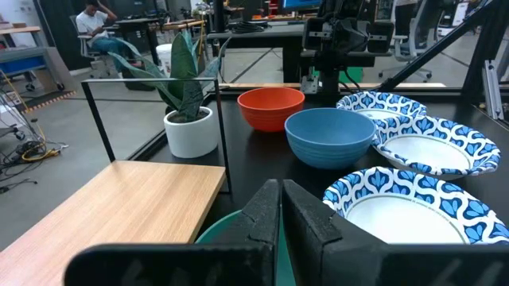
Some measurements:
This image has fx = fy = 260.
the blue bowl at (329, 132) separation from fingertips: 0.403 metres
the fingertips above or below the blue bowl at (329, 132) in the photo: below
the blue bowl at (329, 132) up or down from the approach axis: down
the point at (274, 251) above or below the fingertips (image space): below
